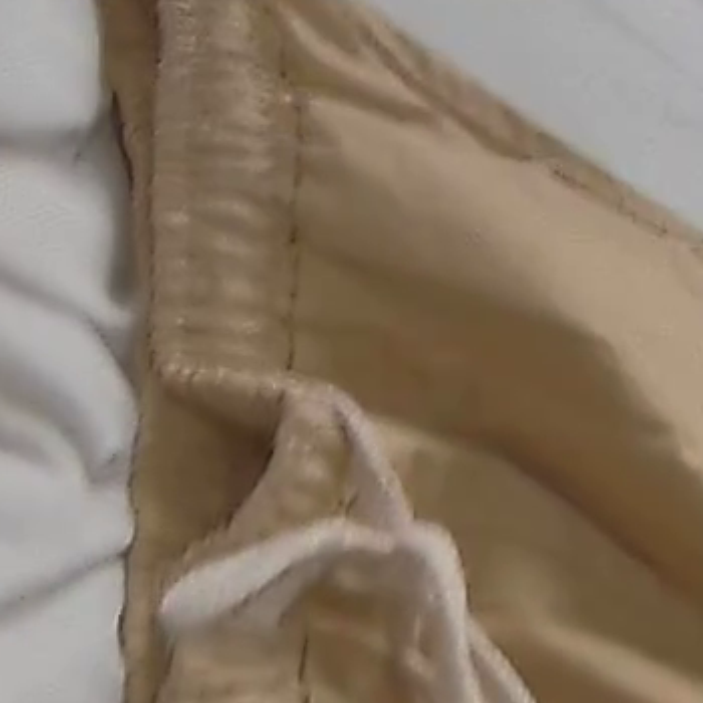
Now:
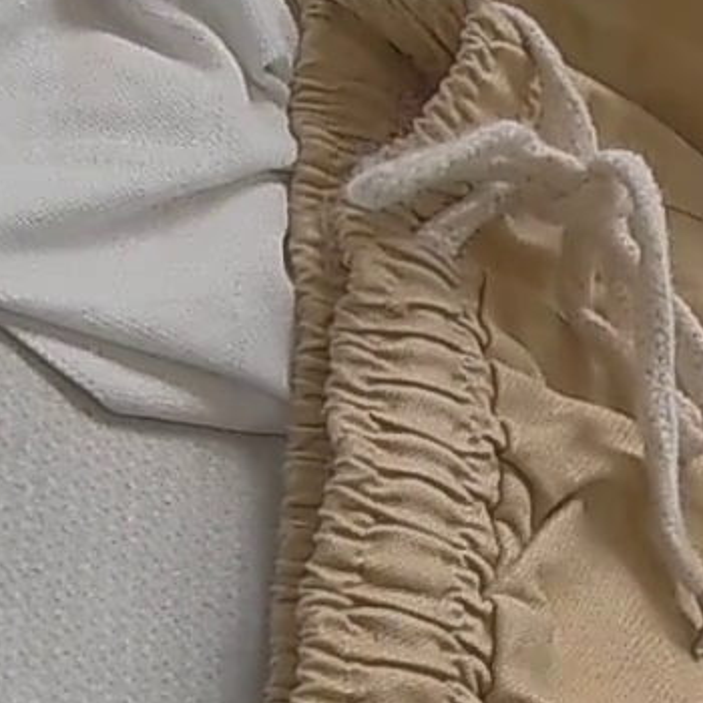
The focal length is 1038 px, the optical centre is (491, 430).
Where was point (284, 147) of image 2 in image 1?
[120, 531]
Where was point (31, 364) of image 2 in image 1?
out of view
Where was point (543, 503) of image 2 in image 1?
out of view
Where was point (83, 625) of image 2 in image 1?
out of view
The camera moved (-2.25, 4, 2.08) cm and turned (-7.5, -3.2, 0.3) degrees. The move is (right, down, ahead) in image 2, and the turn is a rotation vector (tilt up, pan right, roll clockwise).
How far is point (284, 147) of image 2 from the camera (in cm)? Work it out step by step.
Same point in image 1: (120, 531)
Lens distortion: too large to triangulate
Estimated depth ≈ 15.8 cm
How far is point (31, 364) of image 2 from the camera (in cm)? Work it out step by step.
Same point in image 1: out of view, so can't triangulate
Estimated depth ≈ 12.9 cm
